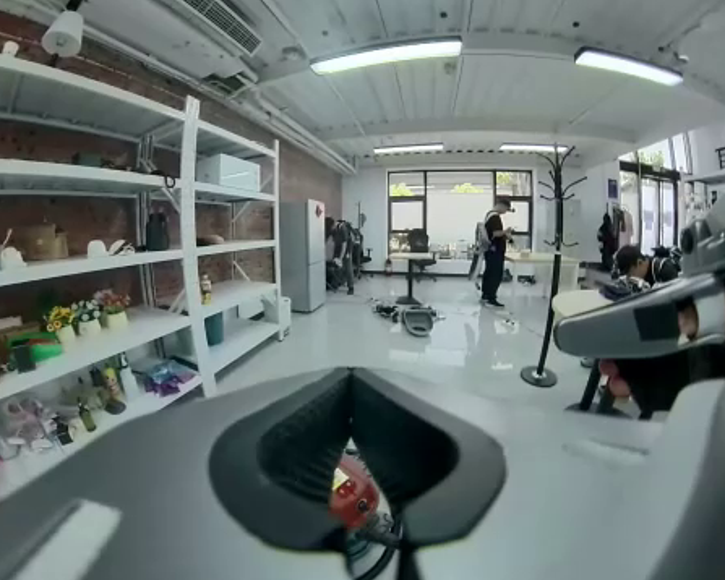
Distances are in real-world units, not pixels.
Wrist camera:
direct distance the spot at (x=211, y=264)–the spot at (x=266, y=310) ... 64.3 cm
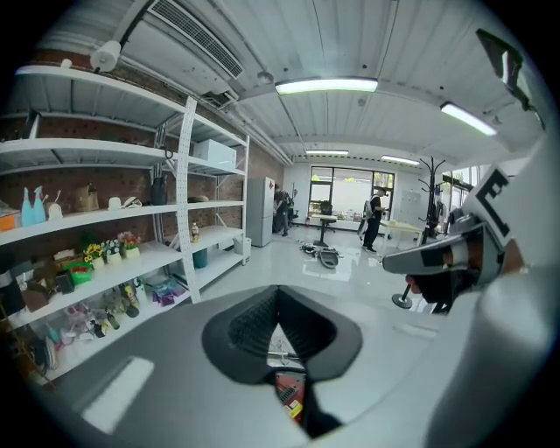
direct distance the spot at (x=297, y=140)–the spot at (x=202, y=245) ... 305.6 cm
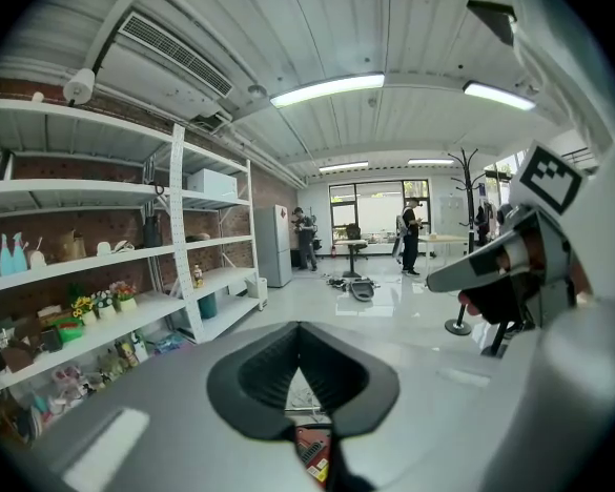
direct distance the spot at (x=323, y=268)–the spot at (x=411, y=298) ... 206.1 cm
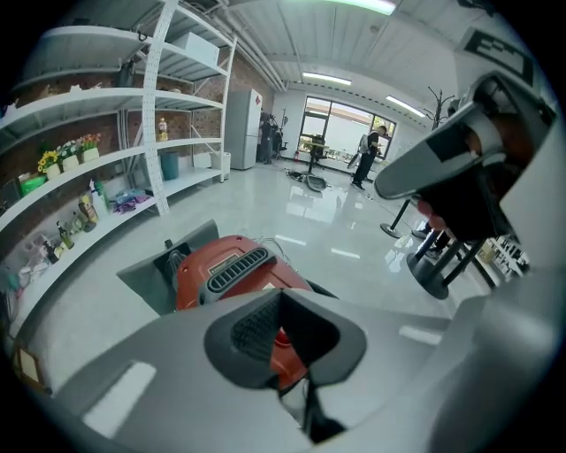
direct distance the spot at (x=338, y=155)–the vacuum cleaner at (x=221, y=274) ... 501.1 cm
